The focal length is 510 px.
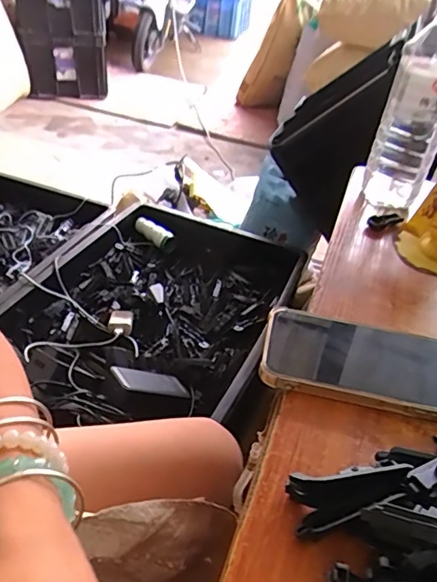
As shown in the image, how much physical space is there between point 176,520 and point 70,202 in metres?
0.968

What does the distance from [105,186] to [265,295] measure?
4.232 feet

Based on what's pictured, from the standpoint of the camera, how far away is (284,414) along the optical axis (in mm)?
337

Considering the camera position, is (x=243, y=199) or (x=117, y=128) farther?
(x=117, y=128)

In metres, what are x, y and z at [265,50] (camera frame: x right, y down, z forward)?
(0.235, -1.216, 2.687)

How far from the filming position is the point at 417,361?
1.232ft

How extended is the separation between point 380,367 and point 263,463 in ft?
0.385

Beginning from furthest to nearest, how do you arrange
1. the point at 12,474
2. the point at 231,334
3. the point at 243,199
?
1. the point at 243,199
2. the point at 231,334
3. the point at 12,474

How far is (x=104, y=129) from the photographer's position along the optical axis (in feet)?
7.961

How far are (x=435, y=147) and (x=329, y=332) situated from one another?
0.989 feet

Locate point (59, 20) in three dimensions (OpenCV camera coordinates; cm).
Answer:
(-76.1, -128.9, 250.5)

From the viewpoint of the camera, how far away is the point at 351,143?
0.954 meters

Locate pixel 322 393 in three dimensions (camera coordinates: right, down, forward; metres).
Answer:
(0.072, 0.071, 0.351)

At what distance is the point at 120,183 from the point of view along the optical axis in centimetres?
152.1

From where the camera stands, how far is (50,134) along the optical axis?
2.322 metres

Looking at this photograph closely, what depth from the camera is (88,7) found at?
2465 millimetres

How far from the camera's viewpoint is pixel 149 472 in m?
0.408

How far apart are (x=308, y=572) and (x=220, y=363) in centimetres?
59.7

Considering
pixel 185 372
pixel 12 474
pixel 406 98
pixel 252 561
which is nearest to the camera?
pixel 12 474

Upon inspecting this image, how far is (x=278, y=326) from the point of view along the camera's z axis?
400 millimetres

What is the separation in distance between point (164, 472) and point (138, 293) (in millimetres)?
580

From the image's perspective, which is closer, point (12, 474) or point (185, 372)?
point (12, 474)

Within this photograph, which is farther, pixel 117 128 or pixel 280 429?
pixel 117 128
